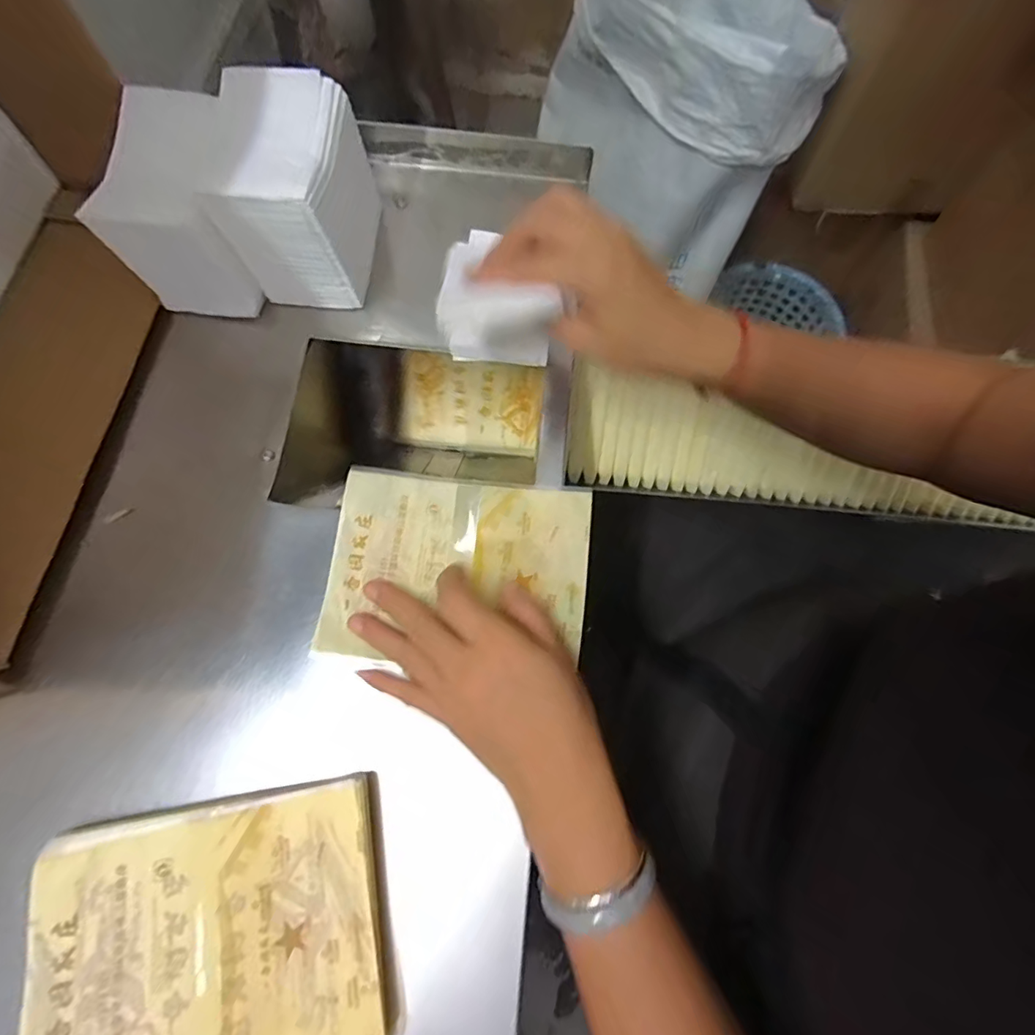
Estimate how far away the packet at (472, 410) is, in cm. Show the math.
Endpoints: (401, 397), (541, 413)
Actual size ≈ 13.7 cm
Size in the image = √((541 − 401)² + (413 − 397)²) = 141 px
Focal length ≈ 510 px
Depth = focal length × actual size / size in the image = 510 × 13.7 / 141 = 49.6 cm
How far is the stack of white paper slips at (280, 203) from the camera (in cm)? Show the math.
Endpoints: (290, 67), (290, 305)
Actual size ≈ 16.3 cm
Size in the image = 305 − 67 = 238 px
Depth = focal length × actual size / size in the image = 510 × 16.3 / 238 = 34.9 cm
